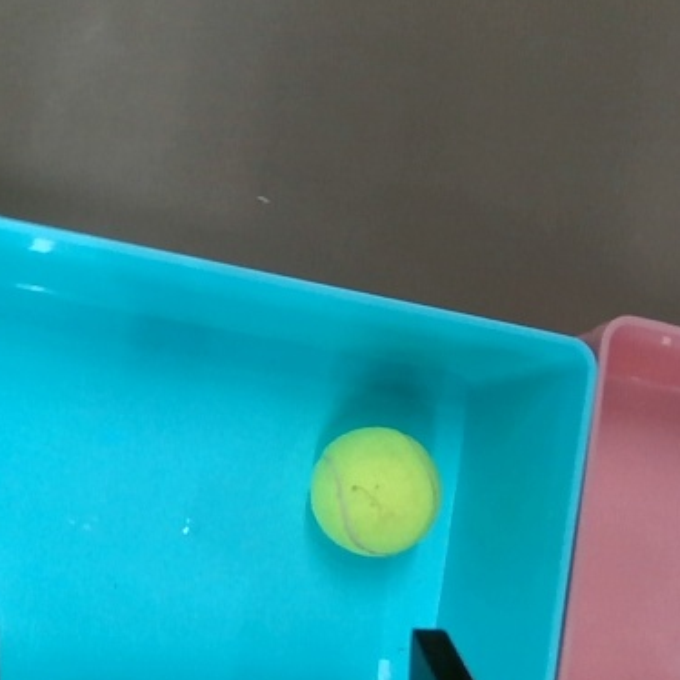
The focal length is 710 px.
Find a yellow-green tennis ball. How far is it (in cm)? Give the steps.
Position in the image: (375, 493)
Edge pixels: (311, 491), (440, 491)
Size in the image = 440 - 311 = 129 px
Actual size ~ 6.4 cm
Distance = focal length * actual size / size in the image = 710 * 6.4 / 129 = 35.2 cm
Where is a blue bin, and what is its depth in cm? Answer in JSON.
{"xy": [64, 431], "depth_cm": 36.9}
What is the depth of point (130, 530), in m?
0.372
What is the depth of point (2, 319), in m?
0.367
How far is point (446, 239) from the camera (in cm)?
41.5
